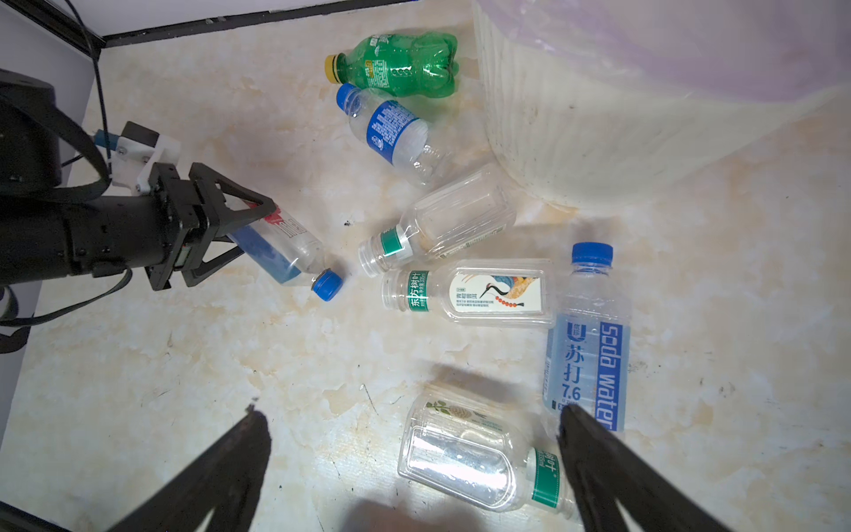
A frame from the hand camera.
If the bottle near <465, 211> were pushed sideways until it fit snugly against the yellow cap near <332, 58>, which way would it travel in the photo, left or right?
left
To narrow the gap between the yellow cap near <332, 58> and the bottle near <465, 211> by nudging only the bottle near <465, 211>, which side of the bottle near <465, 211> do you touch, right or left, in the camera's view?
right
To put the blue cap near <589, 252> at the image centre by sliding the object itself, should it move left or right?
left
